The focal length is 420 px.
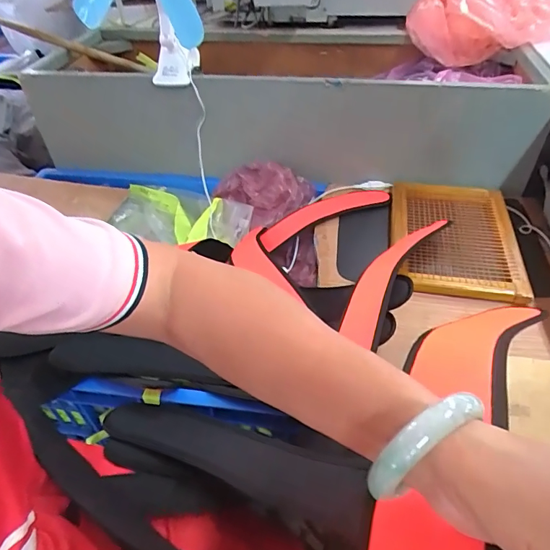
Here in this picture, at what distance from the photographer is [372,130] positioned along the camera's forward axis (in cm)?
96.1

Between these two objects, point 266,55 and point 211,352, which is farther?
point 266,55

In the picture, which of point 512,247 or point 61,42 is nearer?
point 512,247

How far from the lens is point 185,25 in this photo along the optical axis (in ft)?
2.743

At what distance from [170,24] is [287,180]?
38.9 cm

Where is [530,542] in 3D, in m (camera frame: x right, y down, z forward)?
(0.104, 0.108, 0.172)

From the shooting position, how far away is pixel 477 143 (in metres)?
0.951

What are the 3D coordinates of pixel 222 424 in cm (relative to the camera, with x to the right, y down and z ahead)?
(-7.4, 21.0, 59.7)

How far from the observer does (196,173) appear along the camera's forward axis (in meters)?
1.052

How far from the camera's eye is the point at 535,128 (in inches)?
34.13

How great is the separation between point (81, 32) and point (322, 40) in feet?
3.439

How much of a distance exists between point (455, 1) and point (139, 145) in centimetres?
83.4

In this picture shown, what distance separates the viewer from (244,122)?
104.7 centimetres

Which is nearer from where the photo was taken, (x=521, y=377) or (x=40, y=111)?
(x=521, y=377)

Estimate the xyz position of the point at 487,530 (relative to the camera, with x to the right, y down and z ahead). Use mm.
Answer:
(93, 112, 185)

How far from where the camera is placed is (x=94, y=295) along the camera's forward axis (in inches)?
10.46

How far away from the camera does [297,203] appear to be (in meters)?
0.996

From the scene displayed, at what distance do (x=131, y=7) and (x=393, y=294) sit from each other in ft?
5.068

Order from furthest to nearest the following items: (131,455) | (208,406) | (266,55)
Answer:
1. (266,55)
2. (208,406)
3. (131,455)

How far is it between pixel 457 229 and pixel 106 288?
0.728 m

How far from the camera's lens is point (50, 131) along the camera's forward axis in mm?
1073

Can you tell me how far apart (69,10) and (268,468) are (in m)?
1.890

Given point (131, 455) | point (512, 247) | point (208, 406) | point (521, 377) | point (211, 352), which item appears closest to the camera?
point (211, 352)
